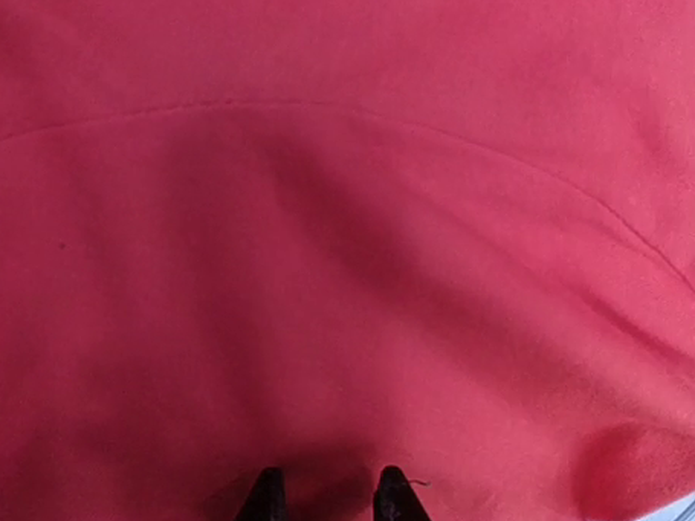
> I'd like the distance from the camera to the spot at column 364, row 177. I need it in mm. Number only.
88
> In this picture, how far from the camera is the spot at column 345, row 460 (mm)? Number only.
95
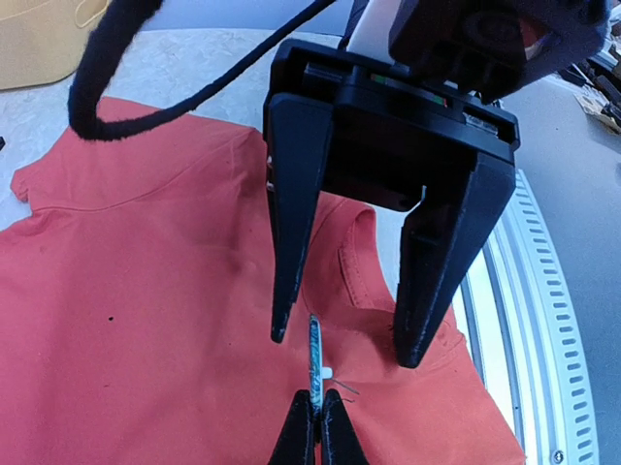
> I'd like the distance from the camera to the spot at column 73, row 234. I need it in mm. Number only.
217
> In this picture, how far from the camera is the spot at column 264, row 395 (mm)? Number only.
179
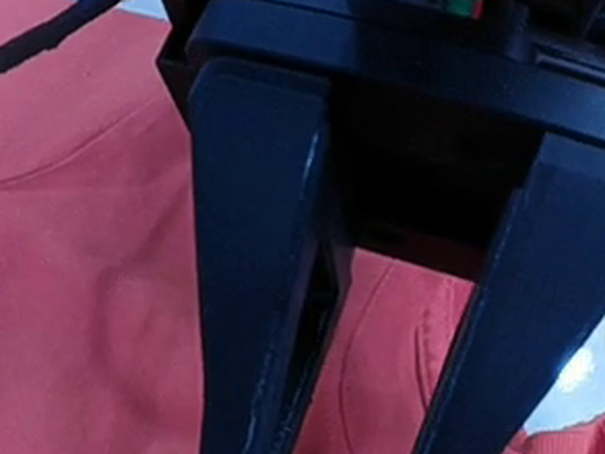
> I'd like the distance from the camera to the spot at column 587, row 248. I need it in mm. Number only.
87
> In this picture, how far from the camera is the spot at column 364, row 223 (mm)? Number only.
135
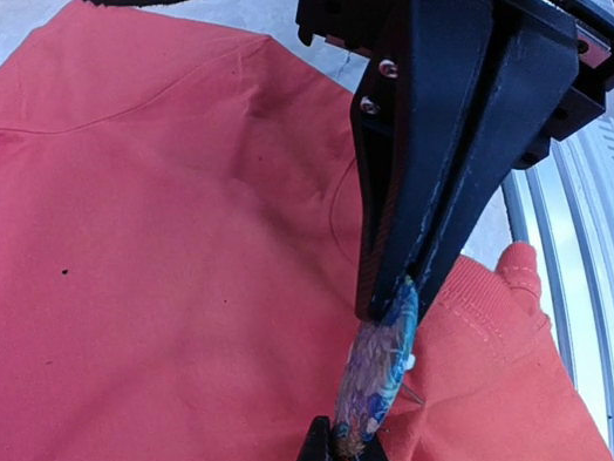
> I'd like the distance from the camera to the spot at column 6, row 215. I need it in mm. Number only.
184
> In this picture, how far from the camera is the spot at column 248, row 359 (mm)? Number only.
165
